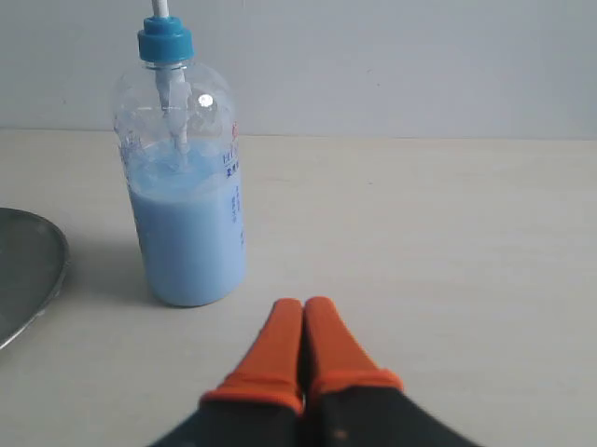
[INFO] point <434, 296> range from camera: 401 mm
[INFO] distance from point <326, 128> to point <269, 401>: 632 mm
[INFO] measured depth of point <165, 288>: 375 mm
